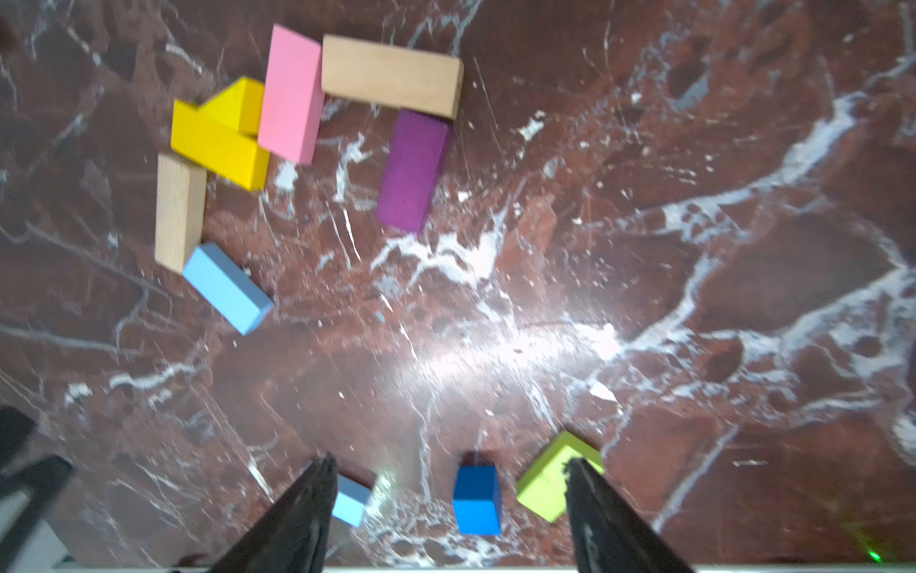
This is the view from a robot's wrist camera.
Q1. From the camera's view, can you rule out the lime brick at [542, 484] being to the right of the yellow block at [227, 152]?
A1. No.

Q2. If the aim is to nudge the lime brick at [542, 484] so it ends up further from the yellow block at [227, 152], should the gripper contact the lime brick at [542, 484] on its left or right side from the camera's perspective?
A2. Left.

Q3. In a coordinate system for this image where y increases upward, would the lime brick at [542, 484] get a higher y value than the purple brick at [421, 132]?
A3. No.

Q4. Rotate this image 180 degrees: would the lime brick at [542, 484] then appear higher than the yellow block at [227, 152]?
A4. Yes.

